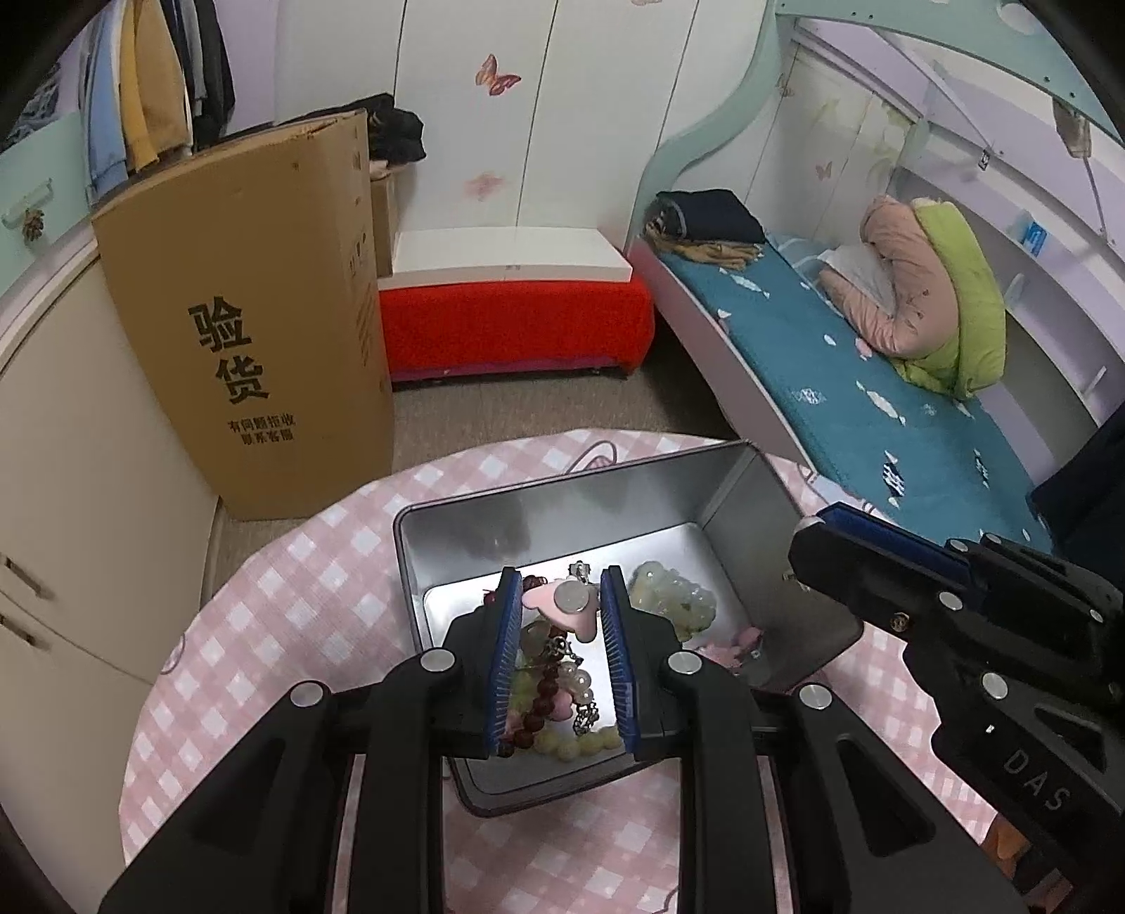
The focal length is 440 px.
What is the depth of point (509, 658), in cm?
9.1
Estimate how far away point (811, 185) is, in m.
1.216
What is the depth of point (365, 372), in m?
0.747
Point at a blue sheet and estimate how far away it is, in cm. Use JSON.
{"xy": [931, 461], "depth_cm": 78.4}
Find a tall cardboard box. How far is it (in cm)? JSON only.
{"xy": [240, 258], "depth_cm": 44.2}
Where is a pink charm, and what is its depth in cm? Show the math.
Pixel: (568, 604)
Edge pixels: (553, 624), (580, 581)
Apparent size = √((580 − 553)² + (624 − 581)²) = 51 px
Physical size ≈ 1.5 cm
Depth = focal length × physical size ÷ apparent size = 440 × 1.5 ÷ 51 = 12.9 cm
